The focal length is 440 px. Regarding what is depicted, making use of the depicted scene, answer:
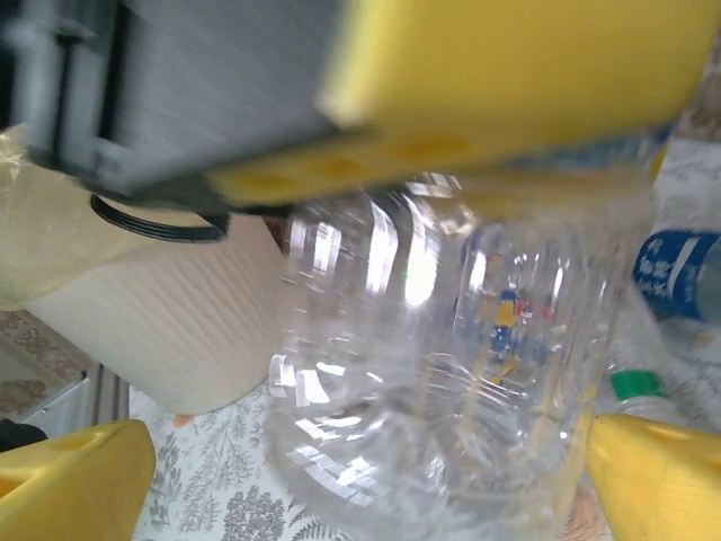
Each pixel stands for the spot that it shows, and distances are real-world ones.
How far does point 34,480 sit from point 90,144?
0.05 m

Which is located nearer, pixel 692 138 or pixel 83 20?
pixel 83 20

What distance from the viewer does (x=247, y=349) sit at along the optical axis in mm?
454

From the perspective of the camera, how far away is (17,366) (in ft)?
2.07

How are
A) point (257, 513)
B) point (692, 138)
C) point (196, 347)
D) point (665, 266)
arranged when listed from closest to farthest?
point (665, 266)
point (257, 513)
point (196, 347)
point (692, 138)

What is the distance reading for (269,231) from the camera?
518 millimetres

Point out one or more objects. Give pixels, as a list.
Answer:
- clear unlabelled bottle (439,383)

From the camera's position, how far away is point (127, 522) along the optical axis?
8.5cm

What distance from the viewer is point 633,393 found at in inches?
10.17

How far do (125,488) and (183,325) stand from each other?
346 mm

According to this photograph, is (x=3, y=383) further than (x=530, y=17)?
Yes

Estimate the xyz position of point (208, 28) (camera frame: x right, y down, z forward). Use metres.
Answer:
(-0.018, -0.028, 0.051)

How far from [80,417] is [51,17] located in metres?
0.65

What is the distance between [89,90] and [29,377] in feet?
2.48

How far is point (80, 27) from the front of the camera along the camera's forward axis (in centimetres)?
6.5

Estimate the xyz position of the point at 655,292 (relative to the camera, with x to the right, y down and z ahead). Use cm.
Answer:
(21.3, 1.6, 31.9)

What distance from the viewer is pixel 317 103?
0.144ft

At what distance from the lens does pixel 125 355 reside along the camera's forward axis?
417 mm
